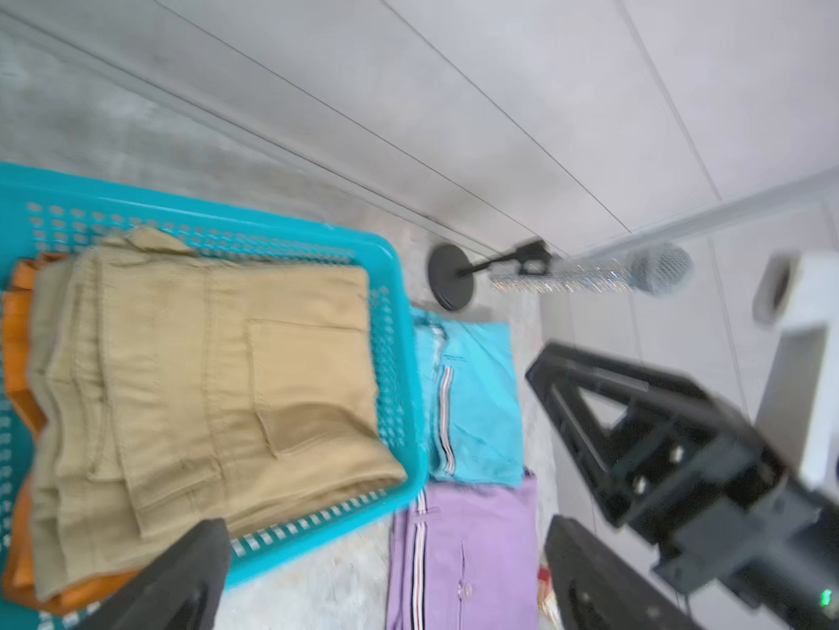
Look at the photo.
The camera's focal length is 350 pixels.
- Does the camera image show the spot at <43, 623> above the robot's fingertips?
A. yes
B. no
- B.
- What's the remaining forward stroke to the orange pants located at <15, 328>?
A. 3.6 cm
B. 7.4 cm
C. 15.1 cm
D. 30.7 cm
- C.
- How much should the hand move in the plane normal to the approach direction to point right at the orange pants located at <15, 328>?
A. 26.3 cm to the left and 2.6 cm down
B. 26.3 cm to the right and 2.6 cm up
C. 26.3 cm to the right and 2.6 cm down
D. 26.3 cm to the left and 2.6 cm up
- A.
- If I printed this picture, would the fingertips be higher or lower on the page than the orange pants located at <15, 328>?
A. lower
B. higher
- A.
